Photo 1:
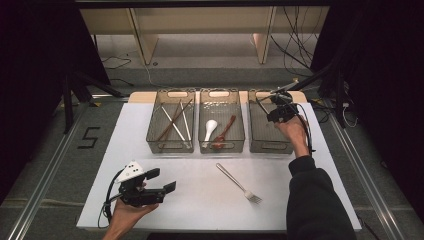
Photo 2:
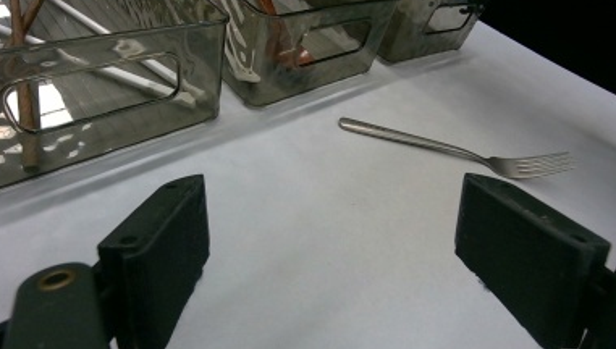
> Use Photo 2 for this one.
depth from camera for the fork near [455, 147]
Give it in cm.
29.8 cm
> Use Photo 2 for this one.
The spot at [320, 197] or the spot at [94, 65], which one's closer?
the spot at [94, 65]
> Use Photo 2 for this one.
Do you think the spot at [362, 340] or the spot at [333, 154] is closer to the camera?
the spot at [362, 340]
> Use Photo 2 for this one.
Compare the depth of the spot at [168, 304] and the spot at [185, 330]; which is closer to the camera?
the spot at [168, 304]
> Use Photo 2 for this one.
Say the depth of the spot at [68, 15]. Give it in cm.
29.7 cm
